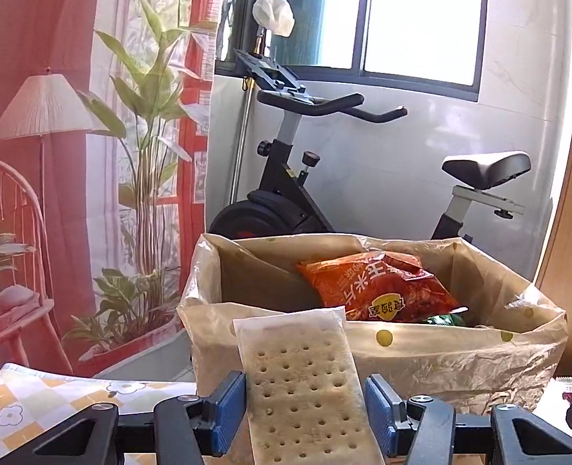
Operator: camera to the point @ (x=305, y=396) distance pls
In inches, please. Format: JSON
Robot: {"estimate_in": 5.0}
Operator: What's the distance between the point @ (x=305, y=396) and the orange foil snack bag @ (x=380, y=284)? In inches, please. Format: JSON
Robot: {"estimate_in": 8.1}
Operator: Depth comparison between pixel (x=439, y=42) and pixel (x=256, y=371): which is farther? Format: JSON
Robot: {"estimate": "pixel (x=439, y=42)"}
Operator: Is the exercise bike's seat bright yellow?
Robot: No, it's black.
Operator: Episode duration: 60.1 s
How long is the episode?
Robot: 60.1 s
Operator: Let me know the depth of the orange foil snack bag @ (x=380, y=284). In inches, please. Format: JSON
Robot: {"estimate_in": 12.6}
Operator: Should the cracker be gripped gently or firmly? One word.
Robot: Gently
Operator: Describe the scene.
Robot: A gripper with blue-grey fingers holds a pale, rectangular cracker with rows of holes in front of a large, open tan bag. An orange-red snack bag sits inside the tan bag. Behind it are an exercise bike, a window and a backdrop showing a plant, a lamp and a pink chair.
